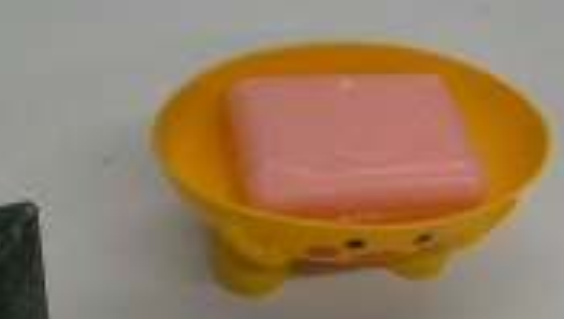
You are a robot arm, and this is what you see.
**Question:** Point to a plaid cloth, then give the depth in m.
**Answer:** Not visible.

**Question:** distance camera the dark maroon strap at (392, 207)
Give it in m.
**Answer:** Can't see any dark maroon strap.

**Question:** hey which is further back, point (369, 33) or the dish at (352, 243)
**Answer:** Point (369, 33).

